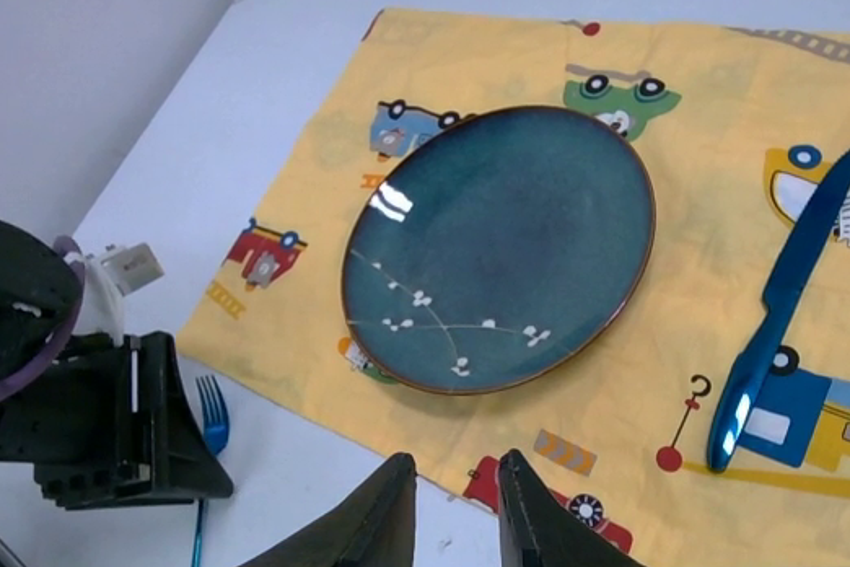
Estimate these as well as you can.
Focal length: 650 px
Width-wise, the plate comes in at 21.0 cm.
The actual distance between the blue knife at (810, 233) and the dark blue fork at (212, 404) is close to 41.6 cm.
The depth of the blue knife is 35.6 cm.
